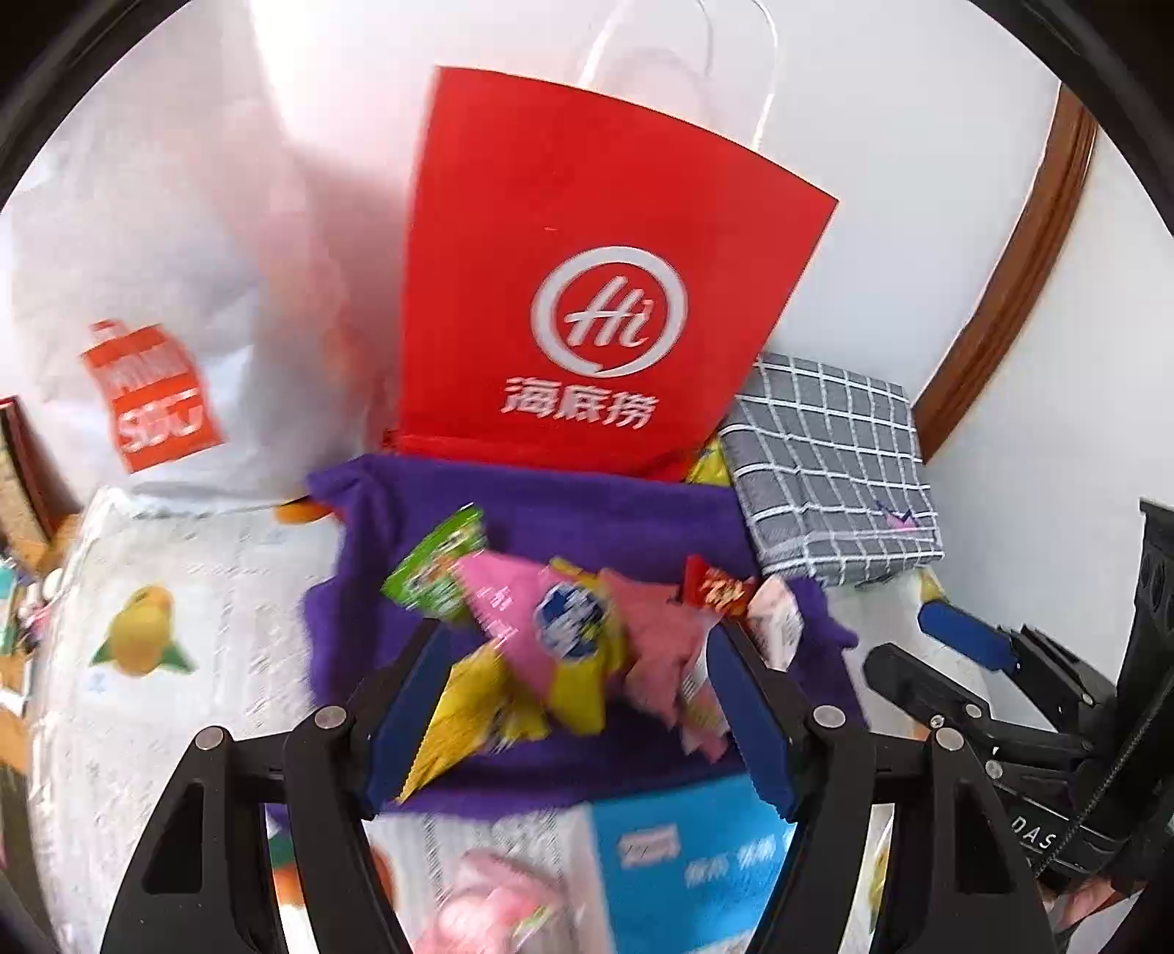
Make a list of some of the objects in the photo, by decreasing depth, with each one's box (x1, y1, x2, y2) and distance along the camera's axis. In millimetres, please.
- gray checkered box: [718, 353, 943, 585]; 384 mm
- yellow snack bag: [685, 436, 731, 487]; 361 mm
- purple fabric basket: [305, 455, 863, 820]; 337 mm
- red snack packet: [682, 554, 758, 618]; 300 mm
- green snack bag: [381, 504, 487, 622]; 238 mm
- red paper bag: [397, 68, 836, 480]; 212 mm
- pink snack bag: [453, 550, 570, 699]; 205 mm
- pink plastic package: [453, 551, 614, 735]; 203 mm
- pink plastic package: [599, 569, 729, 761]; 190 mm
- yellow snack bag: [397, 644, 549, 803]; 186 mm
- blue box: [593, 775, 794, 954]; 145 mm

